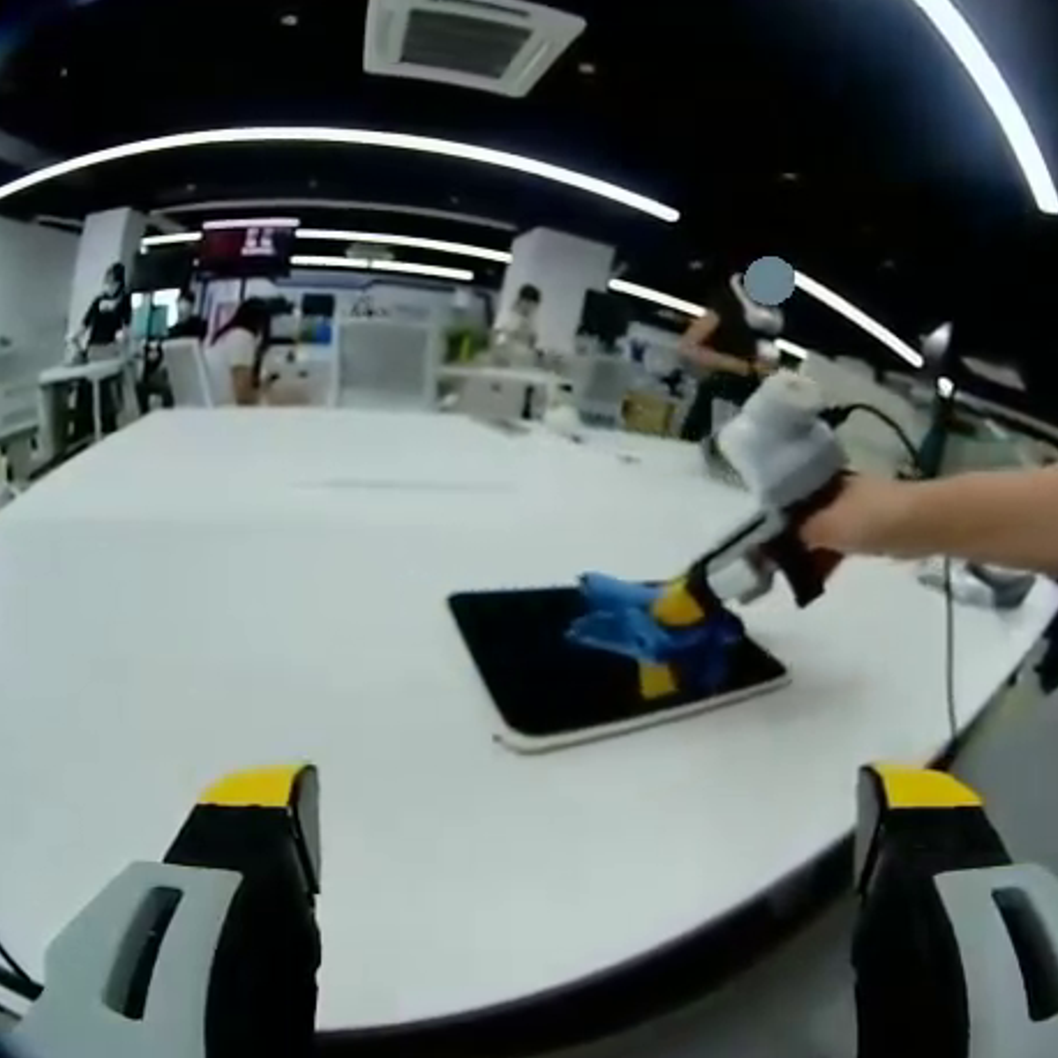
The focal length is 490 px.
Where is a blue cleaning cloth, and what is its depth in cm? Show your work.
Pixel: (617, 624)
Edges: (584, 600), (729, 660)
Size in pixels = √((729 − 584)² + (660 − 600)²) = 157 px
Physical size ≈ 12.2 cm
Depth = focal length × physical size ÷ size in pixels = 490 × 12.2 ÷ 157 = 38.1 cm
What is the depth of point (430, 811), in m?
0.196
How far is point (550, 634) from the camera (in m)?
0.350
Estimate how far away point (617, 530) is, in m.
0.606
